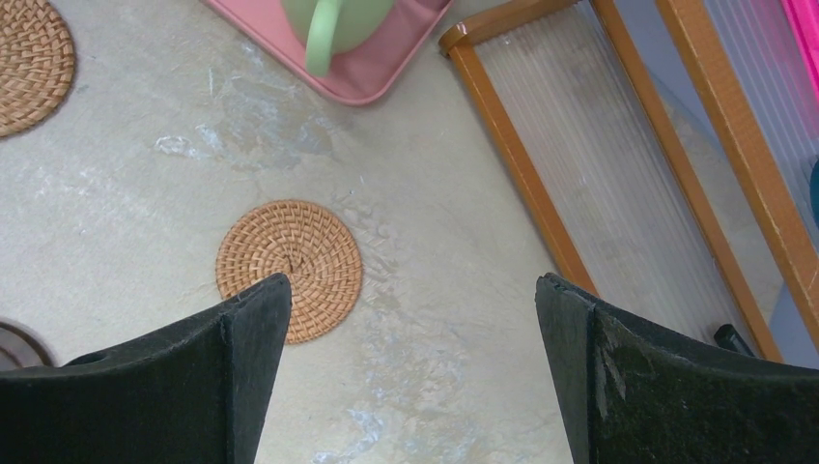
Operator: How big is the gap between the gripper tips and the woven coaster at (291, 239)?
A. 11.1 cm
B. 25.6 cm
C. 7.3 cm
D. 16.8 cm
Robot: D. 16.8 cm
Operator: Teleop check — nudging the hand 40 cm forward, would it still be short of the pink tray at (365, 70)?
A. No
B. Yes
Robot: A. No
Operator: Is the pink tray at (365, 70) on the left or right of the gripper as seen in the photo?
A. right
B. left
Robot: B. left
